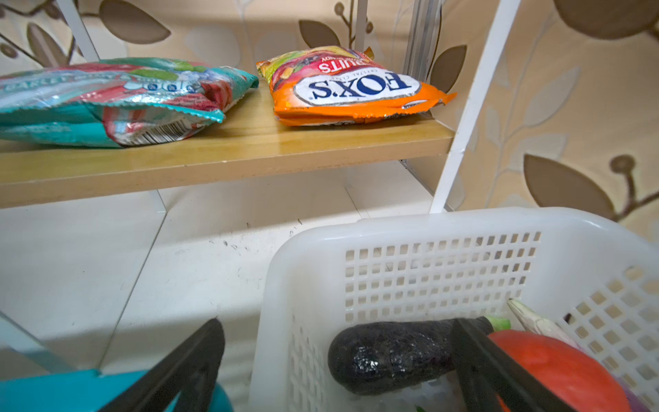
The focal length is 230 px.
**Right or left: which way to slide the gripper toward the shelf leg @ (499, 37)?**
Right.

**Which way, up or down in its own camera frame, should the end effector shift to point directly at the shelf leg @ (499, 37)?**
Up.

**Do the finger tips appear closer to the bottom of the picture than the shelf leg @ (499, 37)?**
Yes.

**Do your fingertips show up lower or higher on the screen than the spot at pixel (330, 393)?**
Higher.

